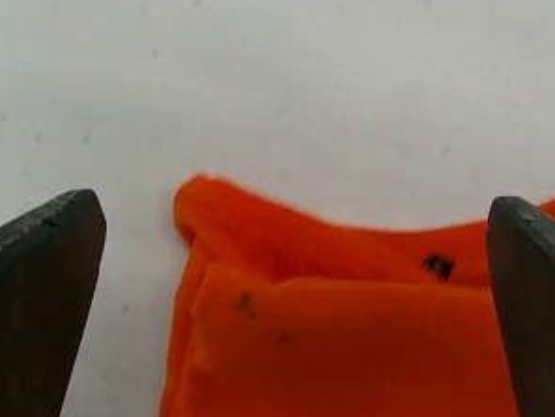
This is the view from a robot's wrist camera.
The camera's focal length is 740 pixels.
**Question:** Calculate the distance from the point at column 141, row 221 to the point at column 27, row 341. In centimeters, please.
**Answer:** Somewhere around 14.2 centimeters.

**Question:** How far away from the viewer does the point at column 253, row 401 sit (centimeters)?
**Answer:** Maybe 22.3 centimeters.

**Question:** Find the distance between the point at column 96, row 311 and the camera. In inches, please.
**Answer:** That's 10.1 inches.

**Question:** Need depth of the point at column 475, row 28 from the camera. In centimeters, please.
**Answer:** Depth: 27.8 centimeters.

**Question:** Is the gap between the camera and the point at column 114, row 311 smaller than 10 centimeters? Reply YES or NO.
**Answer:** NO

